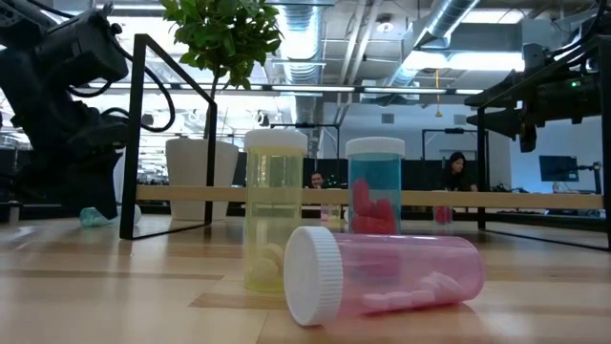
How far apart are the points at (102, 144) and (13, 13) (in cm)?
17.1
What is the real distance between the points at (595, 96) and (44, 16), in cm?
70.3
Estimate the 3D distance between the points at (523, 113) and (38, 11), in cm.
67.0
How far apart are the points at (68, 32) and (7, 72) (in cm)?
8.0
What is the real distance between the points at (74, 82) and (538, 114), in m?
0.603
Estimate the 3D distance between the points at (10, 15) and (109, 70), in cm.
10.5
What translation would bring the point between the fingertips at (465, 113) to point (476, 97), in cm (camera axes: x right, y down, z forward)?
0.1, -1.8, -3.2
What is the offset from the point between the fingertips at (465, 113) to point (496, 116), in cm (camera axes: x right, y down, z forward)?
5.1, 0.5, -0.1
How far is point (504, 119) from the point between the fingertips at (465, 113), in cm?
6.0
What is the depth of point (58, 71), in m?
0.336
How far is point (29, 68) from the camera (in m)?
0.339
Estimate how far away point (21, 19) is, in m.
0.325
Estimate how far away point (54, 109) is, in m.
0.348
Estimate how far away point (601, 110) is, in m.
0.417
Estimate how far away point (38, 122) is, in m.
0.341
